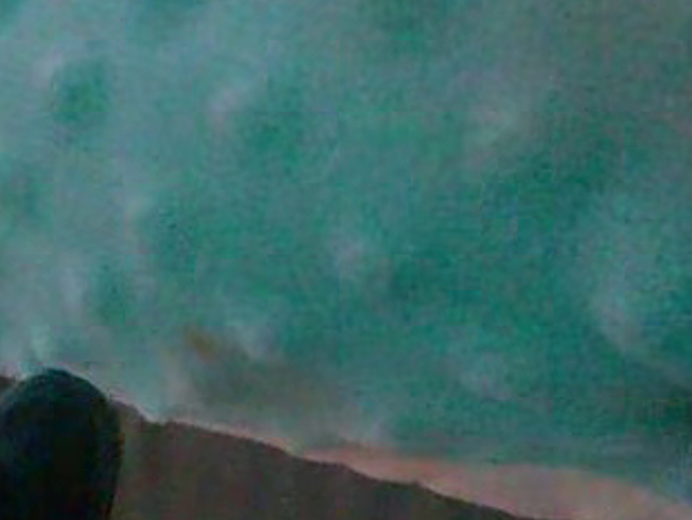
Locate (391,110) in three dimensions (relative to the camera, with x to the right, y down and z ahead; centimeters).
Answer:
(0.4, -1.3, 8.0)

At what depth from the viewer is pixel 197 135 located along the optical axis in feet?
0.296

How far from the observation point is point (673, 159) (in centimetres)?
7.3

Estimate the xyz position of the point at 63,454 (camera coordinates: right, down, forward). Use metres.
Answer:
(-0.027, 0.019, 0.085)

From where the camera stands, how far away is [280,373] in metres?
0.105

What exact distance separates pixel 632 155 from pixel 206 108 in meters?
0.040

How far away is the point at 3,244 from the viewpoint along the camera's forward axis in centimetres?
11.3

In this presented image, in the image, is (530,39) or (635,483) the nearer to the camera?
(530,39)

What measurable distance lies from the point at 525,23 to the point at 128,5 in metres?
0.040

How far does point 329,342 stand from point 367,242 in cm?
1.6

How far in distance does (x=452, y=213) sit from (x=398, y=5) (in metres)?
0.018

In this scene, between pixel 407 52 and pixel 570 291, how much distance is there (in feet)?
0.086

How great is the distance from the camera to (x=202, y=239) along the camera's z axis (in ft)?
0.316

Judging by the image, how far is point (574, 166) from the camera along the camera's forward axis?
0.248 ft

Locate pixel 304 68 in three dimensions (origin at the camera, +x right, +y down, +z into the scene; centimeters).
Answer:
(-0.4, -1.7, 8.2)

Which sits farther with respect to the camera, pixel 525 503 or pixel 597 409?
pixel 525 503

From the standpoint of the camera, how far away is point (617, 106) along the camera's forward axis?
0.235 ft

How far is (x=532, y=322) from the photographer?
8.7cm

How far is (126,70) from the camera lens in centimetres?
9.2

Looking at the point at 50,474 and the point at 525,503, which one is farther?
the point at 525,503
